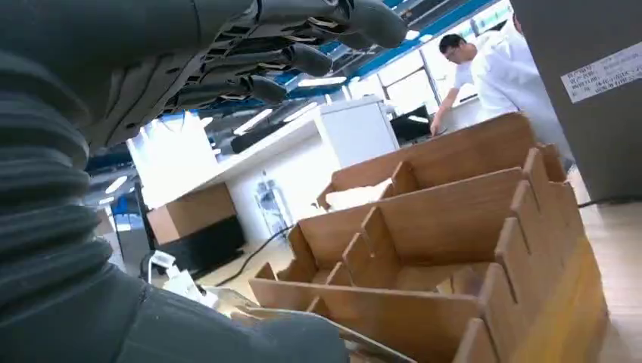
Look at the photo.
Q: Check whether the distance from the camera to pixel [382, 219] exceeds 530 millimeters. Yes or no?
A: No
